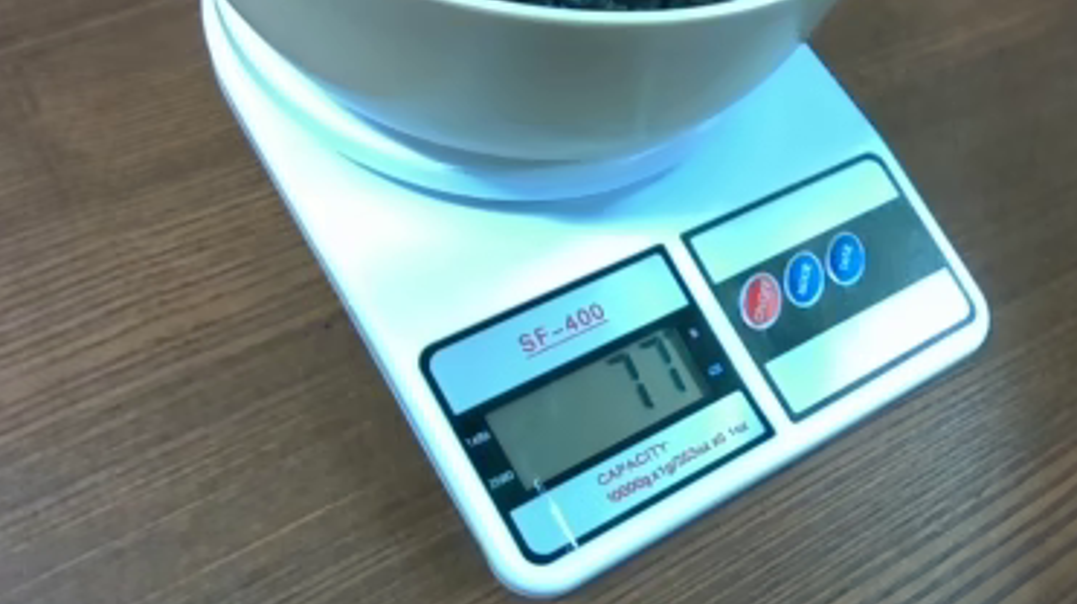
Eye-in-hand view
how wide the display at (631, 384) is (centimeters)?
2 cm

